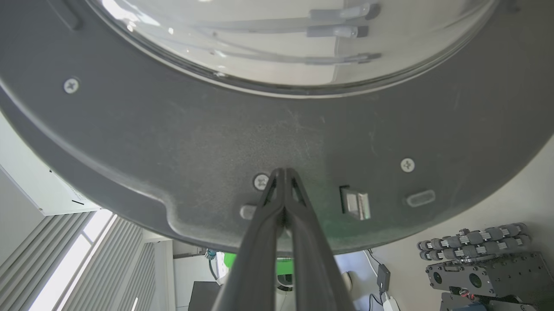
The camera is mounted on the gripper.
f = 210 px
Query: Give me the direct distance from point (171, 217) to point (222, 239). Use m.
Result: around 0.033 metres
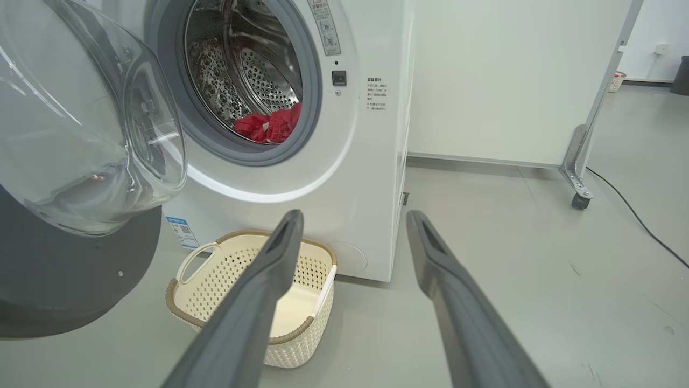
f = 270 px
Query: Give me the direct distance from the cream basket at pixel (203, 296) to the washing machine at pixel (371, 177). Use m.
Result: around 0.411 metres
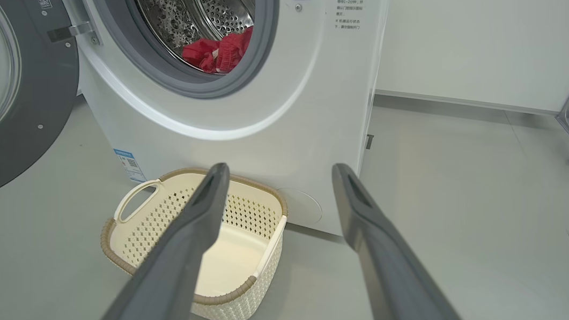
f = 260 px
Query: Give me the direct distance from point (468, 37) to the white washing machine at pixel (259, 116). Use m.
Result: around 0.720 metres
